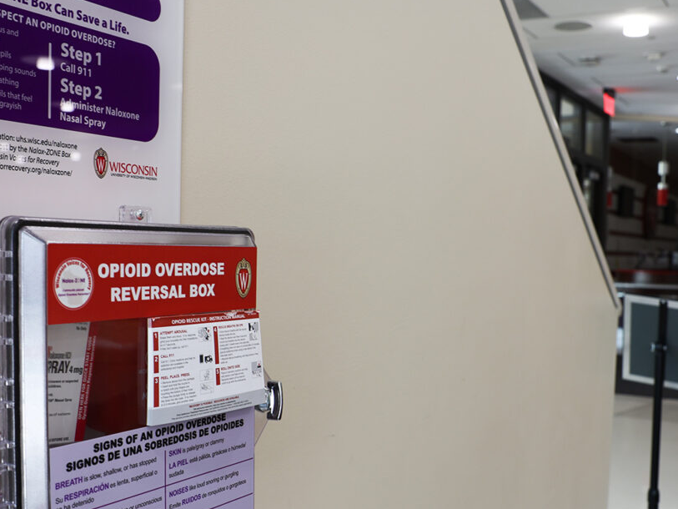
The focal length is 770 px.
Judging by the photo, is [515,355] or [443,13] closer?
[443,13]

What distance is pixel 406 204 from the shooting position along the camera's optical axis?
102 cm

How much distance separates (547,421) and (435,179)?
683 mm

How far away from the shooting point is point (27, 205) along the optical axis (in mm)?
567

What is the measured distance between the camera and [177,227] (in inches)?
22.9

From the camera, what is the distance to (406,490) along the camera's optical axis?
41.7 inches

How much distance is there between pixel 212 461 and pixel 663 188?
12879 mm

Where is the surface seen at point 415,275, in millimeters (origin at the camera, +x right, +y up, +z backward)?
(106, -30, -1052)

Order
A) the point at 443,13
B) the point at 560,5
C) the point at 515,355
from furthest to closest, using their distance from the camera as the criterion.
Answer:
the point at 560,5
the point at 515,355
the point at 443,13

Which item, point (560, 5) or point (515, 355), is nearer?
point (515, 355)

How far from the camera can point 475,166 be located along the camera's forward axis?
120 centimetres

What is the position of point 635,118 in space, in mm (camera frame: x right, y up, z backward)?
(4174, 1906, -10698)

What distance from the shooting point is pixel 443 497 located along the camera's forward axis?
45.4 inches

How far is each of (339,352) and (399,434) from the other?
202mm

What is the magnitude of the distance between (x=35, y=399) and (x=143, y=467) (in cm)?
10

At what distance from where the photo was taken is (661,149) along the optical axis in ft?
45.8

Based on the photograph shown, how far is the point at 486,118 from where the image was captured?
1233mm

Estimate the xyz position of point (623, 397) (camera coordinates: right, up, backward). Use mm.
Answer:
(2637, -1325, -6949)

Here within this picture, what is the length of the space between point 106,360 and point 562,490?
4.40ft

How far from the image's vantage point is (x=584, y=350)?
172 cm

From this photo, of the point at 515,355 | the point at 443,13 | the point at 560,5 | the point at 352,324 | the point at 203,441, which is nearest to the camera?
the point at 203,441

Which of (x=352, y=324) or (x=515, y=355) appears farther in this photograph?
(x=515, y=355)

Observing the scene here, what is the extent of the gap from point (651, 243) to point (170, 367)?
19054mm
